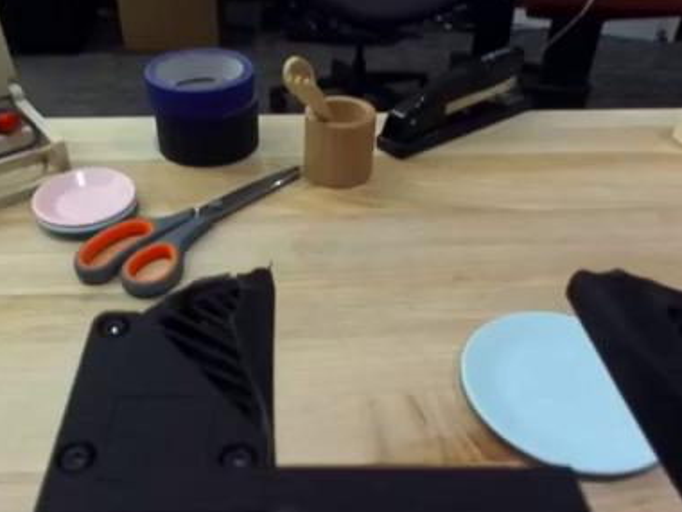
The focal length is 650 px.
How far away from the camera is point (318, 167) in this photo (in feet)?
1.782

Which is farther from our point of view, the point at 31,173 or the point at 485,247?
the point at 31,173

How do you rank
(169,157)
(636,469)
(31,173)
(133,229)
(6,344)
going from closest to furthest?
(636,469), (6,344), (133,229), (31,173), (169,157)

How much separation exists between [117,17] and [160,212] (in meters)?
3.303

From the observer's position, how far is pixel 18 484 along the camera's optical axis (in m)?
0.319

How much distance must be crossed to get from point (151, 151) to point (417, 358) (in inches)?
12.85

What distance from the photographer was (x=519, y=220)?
0.526 meters

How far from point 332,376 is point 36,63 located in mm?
3061

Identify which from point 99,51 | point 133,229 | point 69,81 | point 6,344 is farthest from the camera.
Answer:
point 99,51

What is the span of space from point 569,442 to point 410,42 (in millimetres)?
3031

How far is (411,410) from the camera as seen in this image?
14.72 inches

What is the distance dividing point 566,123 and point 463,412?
15.40 inches

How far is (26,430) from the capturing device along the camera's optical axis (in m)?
0.344

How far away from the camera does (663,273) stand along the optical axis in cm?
48.2

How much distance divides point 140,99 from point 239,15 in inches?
39.17

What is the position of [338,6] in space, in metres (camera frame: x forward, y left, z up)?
(2.045, 0.010, 0.786)

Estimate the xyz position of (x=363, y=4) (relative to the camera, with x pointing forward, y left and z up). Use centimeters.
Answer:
(203.0, -6.7, 78.3)

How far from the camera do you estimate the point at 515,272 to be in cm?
47.5

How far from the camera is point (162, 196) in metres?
0.531

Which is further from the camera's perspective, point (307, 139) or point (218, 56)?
point (218, 56)

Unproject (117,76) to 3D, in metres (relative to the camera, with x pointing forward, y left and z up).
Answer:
(2.847, 1.009, 0.811)

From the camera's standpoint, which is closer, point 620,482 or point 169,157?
point 620,482

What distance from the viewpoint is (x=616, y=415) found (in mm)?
375
